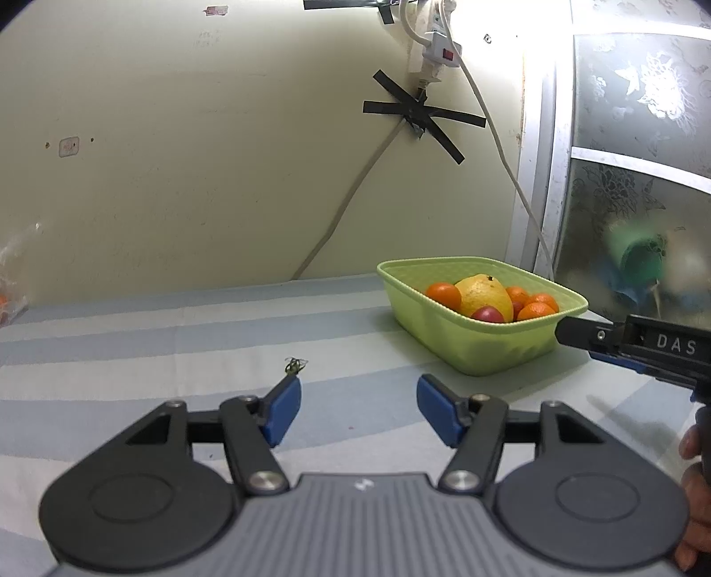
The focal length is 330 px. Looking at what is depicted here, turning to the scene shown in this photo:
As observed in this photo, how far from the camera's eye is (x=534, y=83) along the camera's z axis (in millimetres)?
474

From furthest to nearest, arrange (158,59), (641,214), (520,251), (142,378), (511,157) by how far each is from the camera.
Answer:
(520,251)
(511,157)
(641,214)
(158,59)
(142,378)

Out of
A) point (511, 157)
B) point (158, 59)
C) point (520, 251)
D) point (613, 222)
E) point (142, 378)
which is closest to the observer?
point (142, 378)

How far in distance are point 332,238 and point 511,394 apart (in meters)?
0.339

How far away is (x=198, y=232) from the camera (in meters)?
0.394

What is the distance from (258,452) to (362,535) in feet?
0.112

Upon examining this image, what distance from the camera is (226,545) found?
0.040 m

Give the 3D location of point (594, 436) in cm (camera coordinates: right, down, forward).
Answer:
(6.0, 3.4, 6.6)

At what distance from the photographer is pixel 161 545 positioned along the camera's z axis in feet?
0.116

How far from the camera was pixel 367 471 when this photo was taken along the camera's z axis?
162mm

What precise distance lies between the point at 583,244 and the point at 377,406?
21.33 inches

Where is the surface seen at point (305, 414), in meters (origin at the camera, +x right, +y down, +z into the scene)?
(-0.038, 0.070, 0.202)

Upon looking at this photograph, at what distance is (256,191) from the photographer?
15.99 inches

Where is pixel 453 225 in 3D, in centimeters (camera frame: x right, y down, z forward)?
(15.7, -14.1, 55.9)

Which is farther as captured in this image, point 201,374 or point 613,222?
point 613,222

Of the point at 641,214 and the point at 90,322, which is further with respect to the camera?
the point at 641,214

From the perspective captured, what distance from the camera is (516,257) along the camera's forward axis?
0.619 metres

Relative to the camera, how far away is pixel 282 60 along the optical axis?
0.342 metres

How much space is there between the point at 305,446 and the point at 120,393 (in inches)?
5.92

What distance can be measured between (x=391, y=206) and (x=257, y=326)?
0.952 feet

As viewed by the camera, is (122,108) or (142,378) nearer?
(142,378)

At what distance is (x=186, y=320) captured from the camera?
0.319 m

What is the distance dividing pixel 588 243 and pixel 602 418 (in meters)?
0.443
